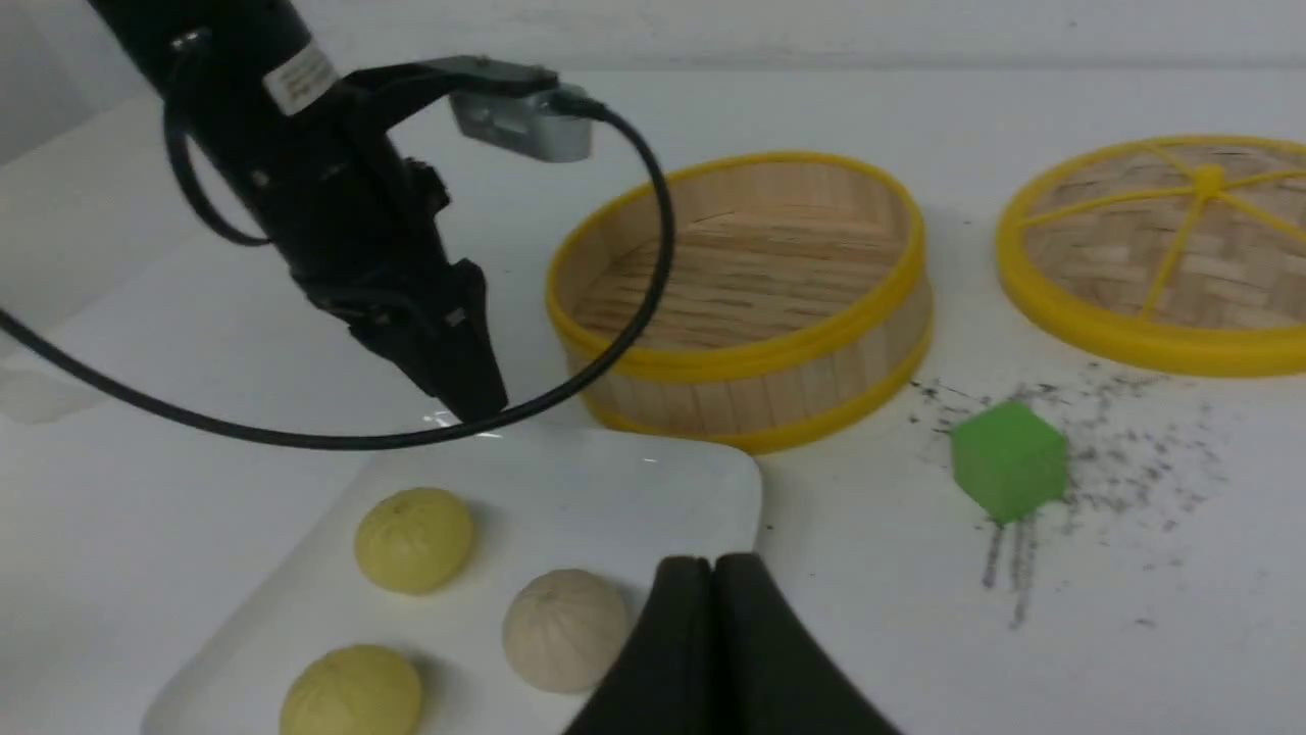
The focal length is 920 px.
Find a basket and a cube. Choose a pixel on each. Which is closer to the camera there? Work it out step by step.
Basket: at (782, 345), depth ≈ 43.7 cm
Cube: at (1008, 447), depth ≈ 39.4 cm
Depths: 39.4 < 43.7
Closer to the camera: cube
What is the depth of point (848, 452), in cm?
46.2
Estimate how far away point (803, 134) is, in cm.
76.0
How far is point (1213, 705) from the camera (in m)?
0.323
